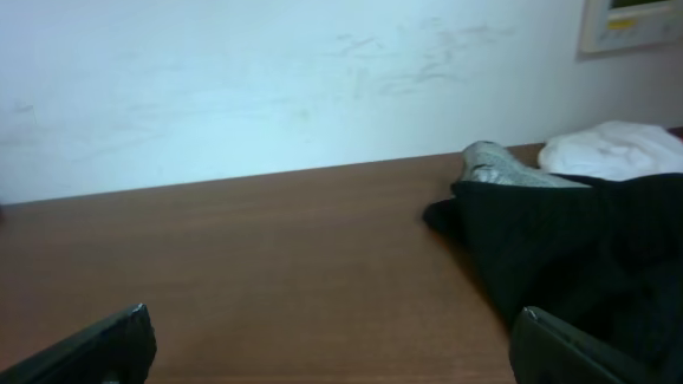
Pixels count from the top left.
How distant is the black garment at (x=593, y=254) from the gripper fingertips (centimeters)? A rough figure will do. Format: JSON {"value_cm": 31}
